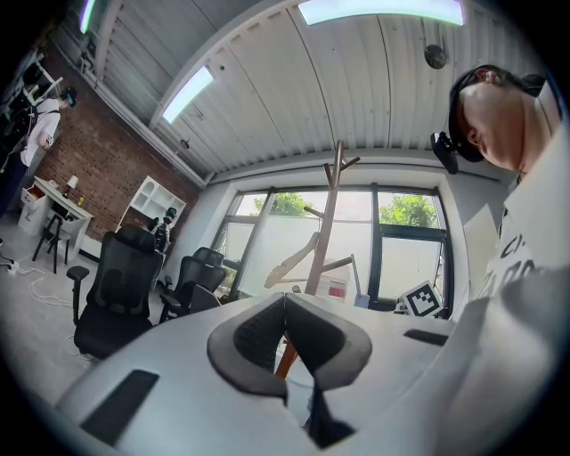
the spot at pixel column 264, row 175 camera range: 2.3 meters.
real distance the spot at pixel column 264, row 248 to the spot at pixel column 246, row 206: 1.2 meters.
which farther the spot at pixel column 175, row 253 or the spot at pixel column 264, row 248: The spot at pixel column 175, row 253.
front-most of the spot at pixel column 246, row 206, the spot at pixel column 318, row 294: The spot at pixel column 318, row 294.
